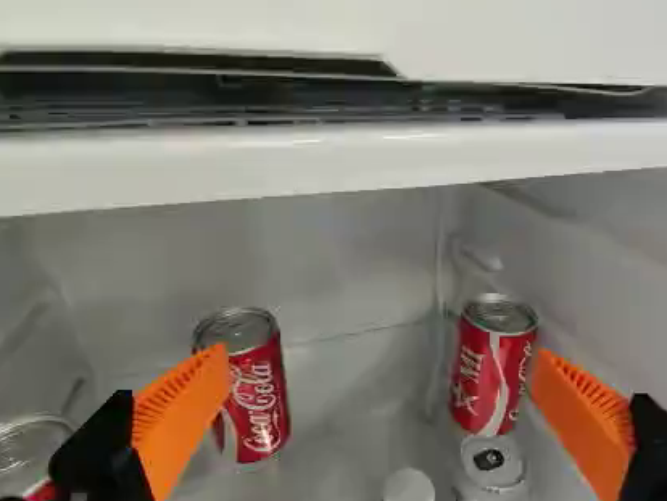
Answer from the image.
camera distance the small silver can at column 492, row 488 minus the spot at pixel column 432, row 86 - 6 inches
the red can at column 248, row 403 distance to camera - 10 inches
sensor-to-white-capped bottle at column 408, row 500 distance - 11 inches
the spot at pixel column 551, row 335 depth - 11 inches
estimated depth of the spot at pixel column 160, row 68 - 3 inches
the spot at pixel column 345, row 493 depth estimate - 16 inches
